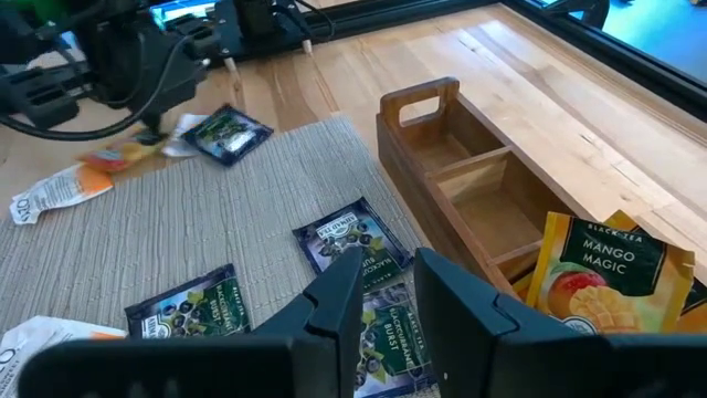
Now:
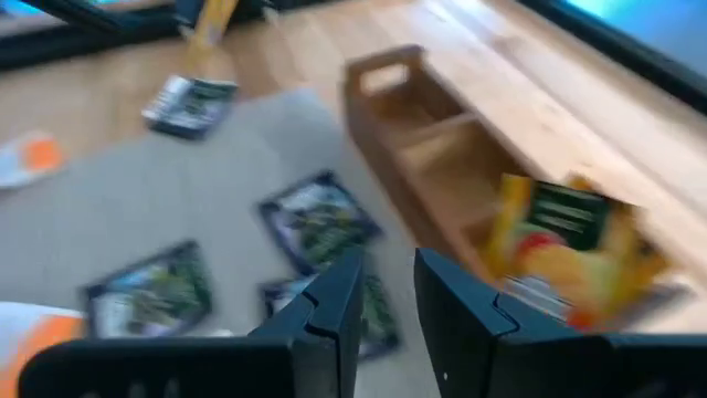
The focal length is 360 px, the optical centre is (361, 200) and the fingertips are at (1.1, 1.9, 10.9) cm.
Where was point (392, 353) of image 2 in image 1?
[428, 389]
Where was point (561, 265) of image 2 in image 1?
[603, 307]
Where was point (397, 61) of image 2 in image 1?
[432, 93]
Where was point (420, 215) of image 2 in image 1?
[455, 248]
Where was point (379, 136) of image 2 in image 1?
[413, 168]
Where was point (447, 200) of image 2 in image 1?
[483, 234]
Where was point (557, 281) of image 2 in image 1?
[599, 323]
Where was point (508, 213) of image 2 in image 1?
[549, 249]
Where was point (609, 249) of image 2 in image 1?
[654, 292]
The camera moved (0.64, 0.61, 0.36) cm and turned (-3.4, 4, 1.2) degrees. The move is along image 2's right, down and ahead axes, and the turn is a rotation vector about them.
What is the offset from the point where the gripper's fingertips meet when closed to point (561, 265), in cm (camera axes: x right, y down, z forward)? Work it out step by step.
In image 1: (603, 307)
Lens distortion: small
With the camera's turn undone = (603, 307) rotated by (3.4, -4, -1.2) degrees = (567, 276)
Disparity in y = 276 - 265 = 11 px
Pixels from centre = 276 - 200 = 76 px
Depth = (focal length * move down - pixels from centre * move ahead) / disparity = (360 * 0.61 - 76 * 0.36) / 11 = (219.6 - 27.36) / 11 = 192.24 / 11 = 17.5 cm
Right of the camera = (x - centre x) * depth / focal length = (561 - 361) * 17.5 / 360 = 9.7 cm
Down from the camera = (y - centre y) * depth / focal length = (265 - 200) * 17.5 / 360 = 3.2 cm
Offset = (right, down, depth) - fingertips = (9.7, 3.2, 17.5) - (1.1, 1.9, 10.9) = (8.6, 1.3, 6.6) cm
Would the fingertips close on that exact spot? no
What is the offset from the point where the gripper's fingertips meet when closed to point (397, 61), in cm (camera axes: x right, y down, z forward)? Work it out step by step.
In image 1: (432, 93)
Lens distortion: small
With the camera's turn undone = (432, 93) rotated by (3.4, -4, -1.2) degrees = (405, 69)
Disparity in x = 405 - 397 = 8 px, too small to triangulate
Depth by eye ~ 29.1 cm
Right of the camera = (x - centre x) * depth / focal length = (397 - 361) * 29.1 / 360 = 2.9 cm
Down from the camera = (y - centre y) * depth / focal length = (61 - 200) * 29.1 / 360 = -11.2 cm
Offset = (right, down, depth) - fingertips = (2.9, -11.2, 29.1) - (1.1, 1.9, 10.9) = (1.8, -13.1, 18.2) cm
Would the fingertips close on that exact spot? no
